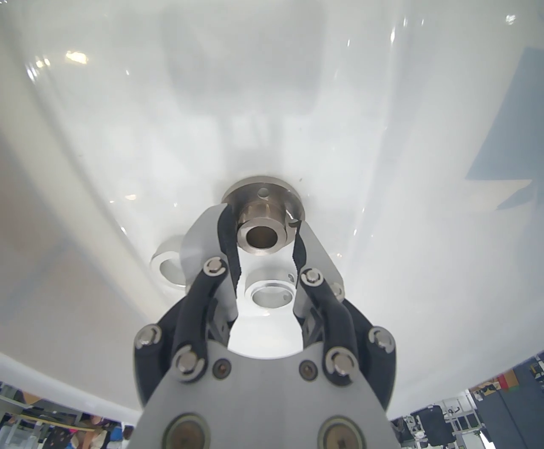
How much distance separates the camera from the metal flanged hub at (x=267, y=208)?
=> ~0.116 m.
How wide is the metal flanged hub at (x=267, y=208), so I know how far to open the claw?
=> ~0.041 m.
